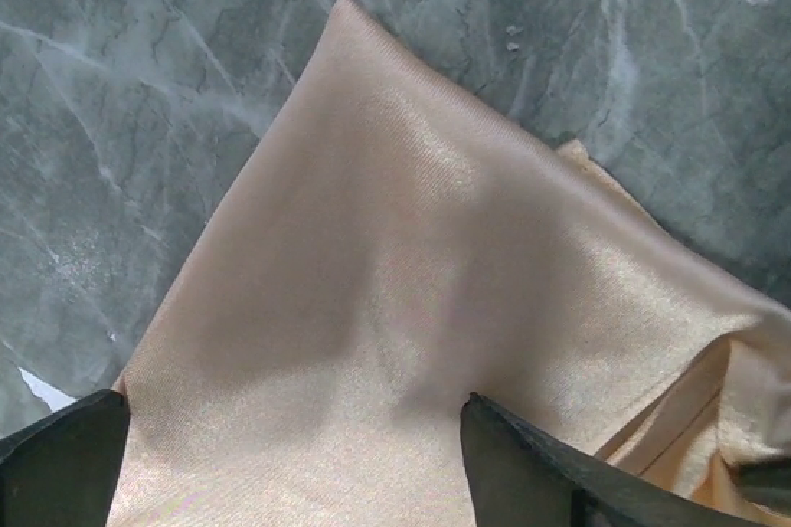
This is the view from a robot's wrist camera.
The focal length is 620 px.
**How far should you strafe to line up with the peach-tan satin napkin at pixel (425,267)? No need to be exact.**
Right by 3 cm

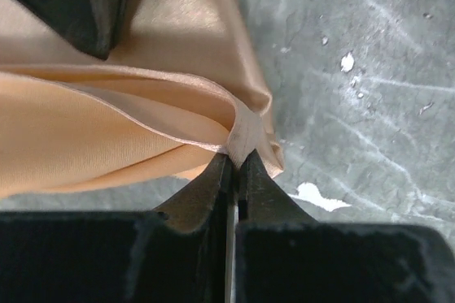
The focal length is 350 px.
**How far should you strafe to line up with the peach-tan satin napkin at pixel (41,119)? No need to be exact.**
Left by 10 cm

